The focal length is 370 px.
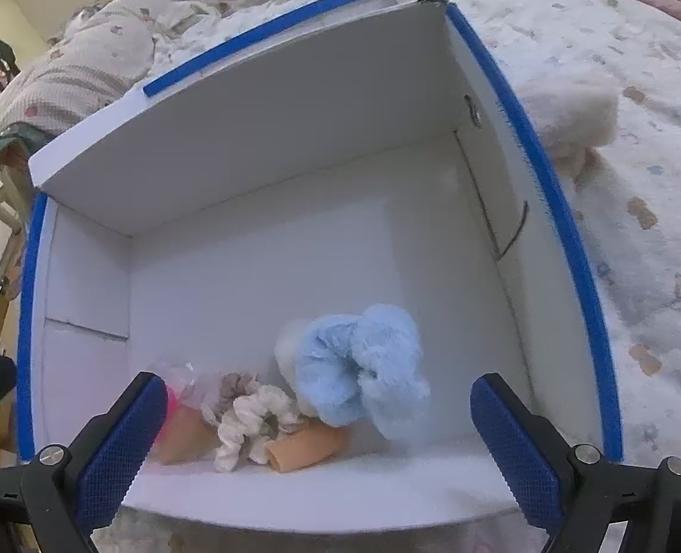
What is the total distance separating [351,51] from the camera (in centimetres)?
18.7

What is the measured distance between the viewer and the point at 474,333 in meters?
0.22

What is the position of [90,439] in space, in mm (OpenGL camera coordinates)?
(-59, -40, -68)

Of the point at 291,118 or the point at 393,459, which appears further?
the point at 291,118

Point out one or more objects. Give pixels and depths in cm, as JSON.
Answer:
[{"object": "cream scrunchie", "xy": [249, 424], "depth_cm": 21.0}]

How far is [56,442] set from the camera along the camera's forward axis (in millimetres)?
197

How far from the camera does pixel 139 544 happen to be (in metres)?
0.21

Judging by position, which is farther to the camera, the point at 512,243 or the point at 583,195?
the point at 583,195

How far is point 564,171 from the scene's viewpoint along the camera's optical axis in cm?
23.7

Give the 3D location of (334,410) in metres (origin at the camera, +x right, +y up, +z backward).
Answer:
(-0.003, -0.073, -0.194)

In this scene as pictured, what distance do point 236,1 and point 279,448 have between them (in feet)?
4.15

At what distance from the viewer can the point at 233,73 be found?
0.618ft

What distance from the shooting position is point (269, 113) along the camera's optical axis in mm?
226

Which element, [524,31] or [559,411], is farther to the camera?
[524,31]

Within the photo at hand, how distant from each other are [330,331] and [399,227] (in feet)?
0.32

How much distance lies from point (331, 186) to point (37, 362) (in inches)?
10.61

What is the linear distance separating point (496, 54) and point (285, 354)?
438 mm

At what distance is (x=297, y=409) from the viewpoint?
0.22 metres
